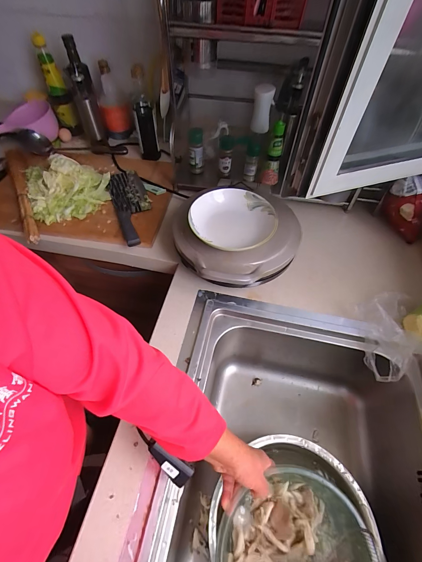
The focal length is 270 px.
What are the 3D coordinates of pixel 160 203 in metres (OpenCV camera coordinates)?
(-0.140, -0.216, 0.762)

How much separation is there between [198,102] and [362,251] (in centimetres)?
64.6

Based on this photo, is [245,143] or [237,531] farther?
[245,143]

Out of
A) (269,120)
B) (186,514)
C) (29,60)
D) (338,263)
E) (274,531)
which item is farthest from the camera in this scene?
(29,60)

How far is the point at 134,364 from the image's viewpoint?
0.275m

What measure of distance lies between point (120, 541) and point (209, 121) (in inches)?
41.32

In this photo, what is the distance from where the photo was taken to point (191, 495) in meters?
0.553

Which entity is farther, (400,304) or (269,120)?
(269,120)

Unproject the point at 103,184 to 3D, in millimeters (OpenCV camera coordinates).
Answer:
(-307, -275, 778)

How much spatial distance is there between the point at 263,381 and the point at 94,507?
1.409 ft

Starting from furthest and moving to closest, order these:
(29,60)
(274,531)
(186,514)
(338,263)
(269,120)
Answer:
(29,60) > (269,120) > (338,263) > (186,514) > (274,531)

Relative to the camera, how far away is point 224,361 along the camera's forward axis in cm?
67.5

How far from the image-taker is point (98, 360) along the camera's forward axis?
24.8 centimetres

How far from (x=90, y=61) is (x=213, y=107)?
44.9cm

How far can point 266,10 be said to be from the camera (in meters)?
0.614

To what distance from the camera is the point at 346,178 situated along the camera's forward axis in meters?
0.488

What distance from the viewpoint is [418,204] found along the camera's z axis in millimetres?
651

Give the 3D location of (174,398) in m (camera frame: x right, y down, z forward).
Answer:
(-0.042, 0.136, 0.314)

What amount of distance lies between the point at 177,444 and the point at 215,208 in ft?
1.449

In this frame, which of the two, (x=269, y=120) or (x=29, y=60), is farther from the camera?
(x=29, y=60)

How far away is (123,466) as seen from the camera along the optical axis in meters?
0.416

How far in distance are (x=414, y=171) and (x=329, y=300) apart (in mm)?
300

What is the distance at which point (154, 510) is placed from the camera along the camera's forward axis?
38.5 cm
